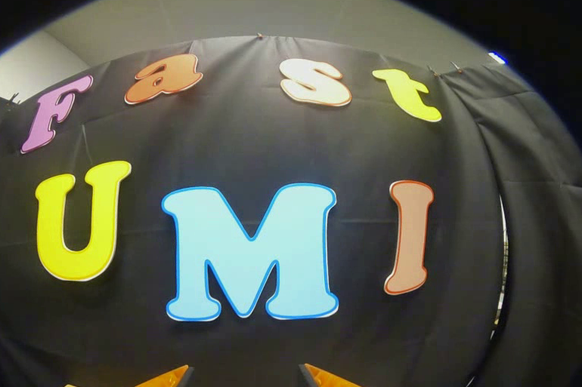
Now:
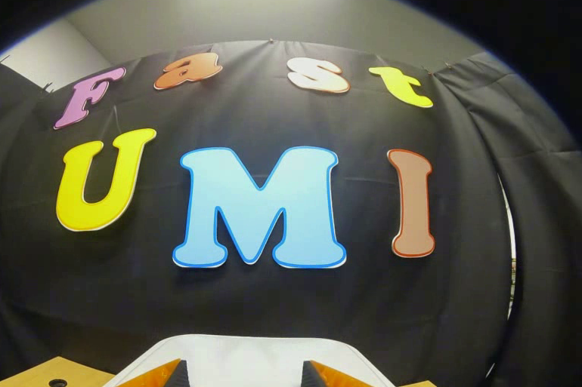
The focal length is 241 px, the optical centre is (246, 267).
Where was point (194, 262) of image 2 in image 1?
[188, 316]
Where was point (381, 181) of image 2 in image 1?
[380, 221]
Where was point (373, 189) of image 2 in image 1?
[371, 230]
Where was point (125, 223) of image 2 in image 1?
[112, 272]
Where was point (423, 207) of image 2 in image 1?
[420, 242]
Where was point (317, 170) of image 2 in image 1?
[312, 214]
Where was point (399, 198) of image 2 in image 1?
[397, 236]
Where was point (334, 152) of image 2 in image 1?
[332, 188]
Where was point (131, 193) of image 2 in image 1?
[113, 242]
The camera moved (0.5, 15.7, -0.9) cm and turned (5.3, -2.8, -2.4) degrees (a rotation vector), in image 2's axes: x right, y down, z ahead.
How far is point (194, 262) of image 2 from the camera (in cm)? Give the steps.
In image 1: (188, 316)
Lens distortion: too large to triangulate
Depth by eye ≈ 45.9 cm
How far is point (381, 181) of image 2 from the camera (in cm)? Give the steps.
In image 1: (380, 221)
Lens distortion: too large to triangulate
Depth by eye ≈ 44.1 cm
